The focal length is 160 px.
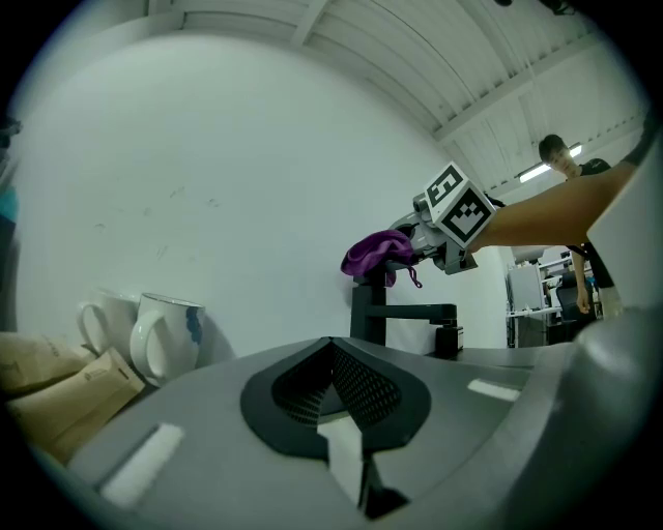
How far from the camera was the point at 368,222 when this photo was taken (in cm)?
36.4

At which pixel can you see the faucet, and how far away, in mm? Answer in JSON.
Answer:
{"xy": [374, 310], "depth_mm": 207}

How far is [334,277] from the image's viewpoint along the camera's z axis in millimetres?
283

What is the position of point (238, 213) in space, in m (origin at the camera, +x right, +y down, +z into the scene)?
(-0.151, -0.081, 0.227)

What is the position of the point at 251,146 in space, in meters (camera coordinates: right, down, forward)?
(-0.168, -0.246, 0.262)

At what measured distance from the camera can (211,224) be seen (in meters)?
0.203

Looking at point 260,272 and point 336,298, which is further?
point 336,298

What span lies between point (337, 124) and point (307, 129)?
152 millimetres

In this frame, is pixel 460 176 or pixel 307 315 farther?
pixel 307 315

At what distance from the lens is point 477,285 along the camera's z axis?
69.4 cm

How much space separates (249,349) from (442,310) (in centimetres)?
24.5

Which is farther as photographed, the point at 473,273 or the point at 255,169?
the point at 473,273

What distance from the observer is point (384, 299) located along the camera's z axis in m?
0.231

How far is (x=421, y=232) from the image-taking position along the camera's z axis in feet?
0.695

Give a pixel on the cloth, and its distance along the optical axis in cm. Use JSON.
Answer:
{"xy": [380, 253], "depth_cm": 19.8}

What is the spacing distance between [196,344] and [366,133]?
2.517 feet

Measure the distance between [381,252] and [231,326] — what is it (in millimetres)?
229

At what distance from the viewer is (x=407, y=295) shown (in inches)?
14.45

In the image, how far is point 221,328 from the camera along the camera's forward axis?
17.9 cm
